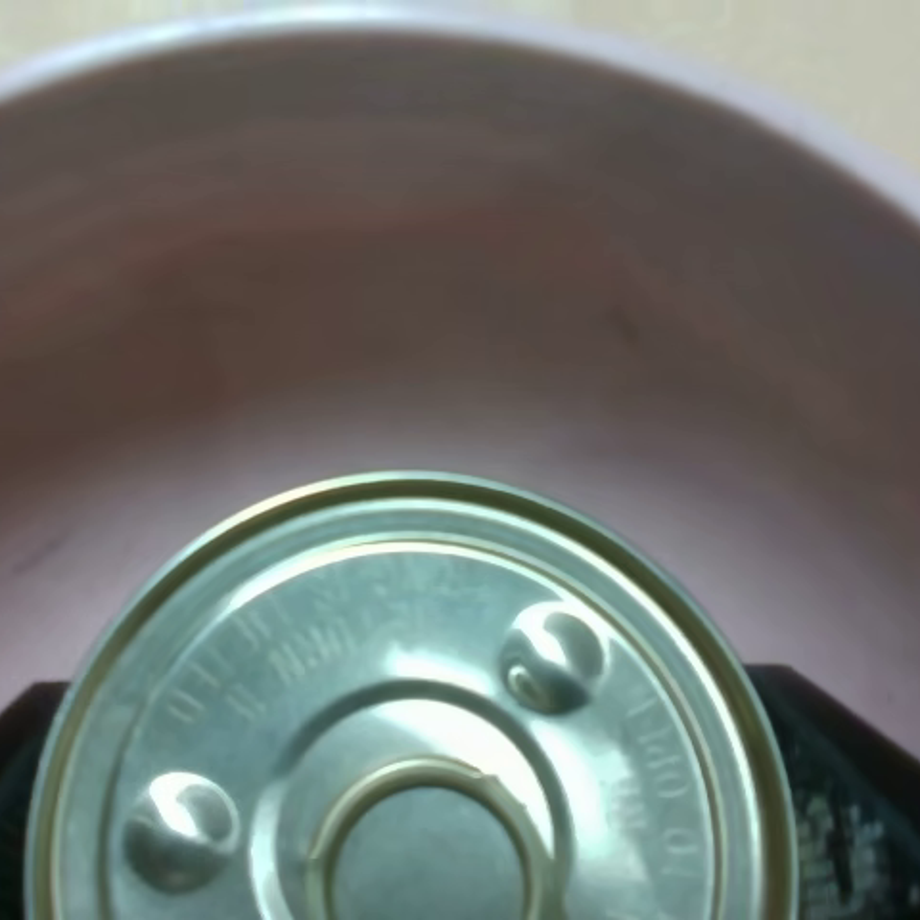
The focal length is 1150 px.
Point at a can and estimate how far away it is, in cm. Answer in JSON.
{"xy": [411, 694], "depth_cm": 9.2}
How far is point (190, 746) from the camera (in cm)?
9.1
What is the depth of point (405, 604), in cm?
9.4
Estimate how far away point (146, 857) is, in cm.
8.9
